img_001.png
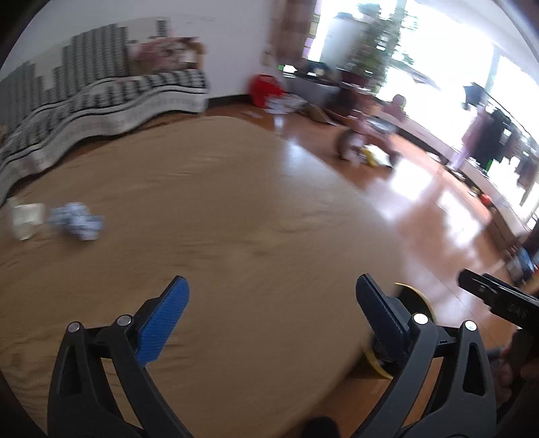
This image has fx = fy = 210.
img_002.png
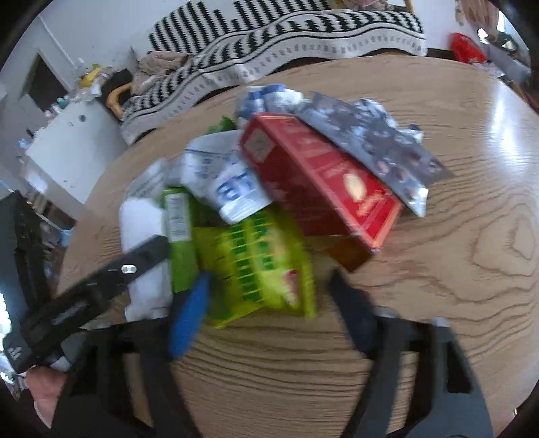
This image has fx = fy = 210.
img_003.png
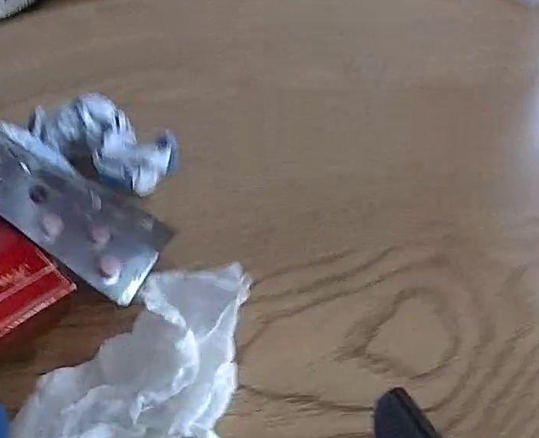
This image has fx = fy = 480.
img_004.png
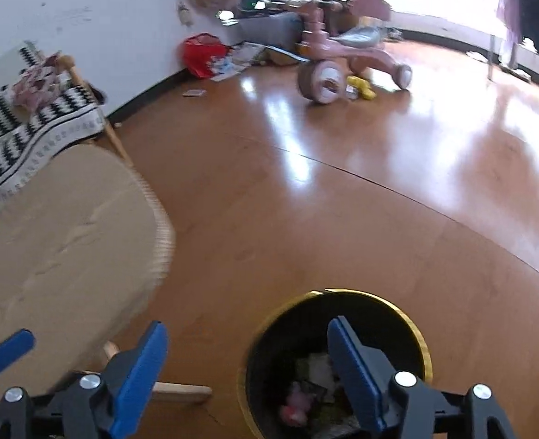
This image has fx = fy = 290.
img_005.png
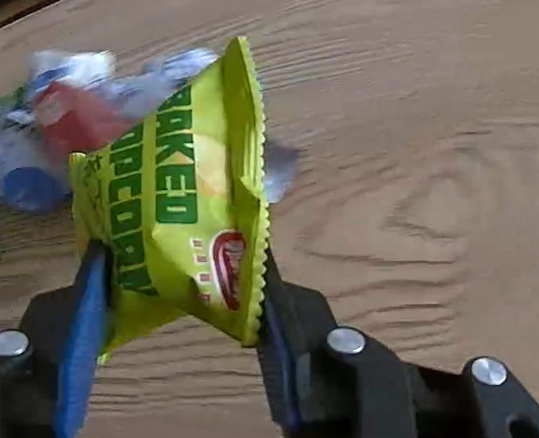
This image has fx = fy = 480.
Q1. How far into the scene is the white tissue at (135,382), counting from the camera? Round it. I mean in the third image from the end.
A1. Estimated at 0.14m.

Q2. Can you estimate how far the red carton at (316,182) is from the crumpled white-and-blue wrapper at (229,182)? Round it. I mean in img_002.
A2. 0.05m or so.

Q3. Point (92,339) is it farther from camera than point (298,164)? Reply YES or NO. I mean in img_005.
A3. NO.

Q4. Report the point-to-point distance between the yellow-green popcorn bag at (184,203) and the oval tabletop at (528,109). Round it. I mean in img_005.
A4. The distance is about 0.25m.

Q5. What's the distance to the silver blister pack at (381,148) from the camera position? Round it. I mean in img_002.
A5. It's roughly 0.12m from the lens.

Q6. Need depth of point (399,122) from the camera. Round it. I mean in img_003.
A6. Estimated at 0.27m.

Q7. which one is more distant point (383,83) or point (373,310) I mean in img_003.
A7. point (383,83)

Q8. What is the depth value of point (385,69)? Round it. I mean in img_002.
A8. Estimated at 0.23m.

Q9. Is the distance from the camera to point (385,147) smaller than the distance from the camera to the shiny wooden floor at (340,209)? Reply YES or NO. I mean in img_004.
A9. NO.

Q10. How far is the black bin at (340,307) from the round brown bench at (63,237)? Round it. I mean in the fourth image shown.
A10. 0.40m or so.

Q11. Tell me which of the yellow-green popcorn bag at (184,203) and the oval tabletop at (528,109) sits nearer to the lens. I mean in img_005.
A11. The yellow-green popcorn bag sits closer.

